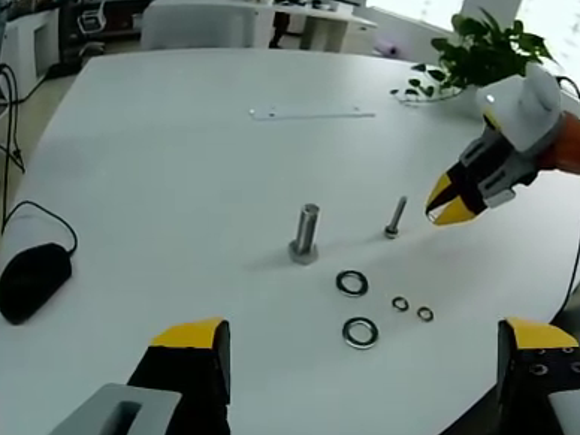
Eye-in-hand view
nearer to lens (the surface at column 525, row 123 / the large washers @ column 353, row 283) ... surface at column 525, row 123
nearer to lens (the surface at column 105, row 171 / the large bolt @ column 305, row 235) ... large bolt @ column 305, row 235
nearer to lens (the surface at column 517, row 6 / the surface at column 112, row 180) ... surface at column 112, row 180
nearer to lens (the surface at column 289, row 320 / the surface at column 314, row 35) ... surface at column 289, row 320
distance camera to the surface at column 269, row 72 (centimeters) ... 85.3
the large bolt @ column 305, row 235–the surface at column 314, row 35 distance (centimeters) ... 318.3
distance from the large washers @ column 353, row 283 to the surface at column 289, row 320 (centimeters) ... 8.7
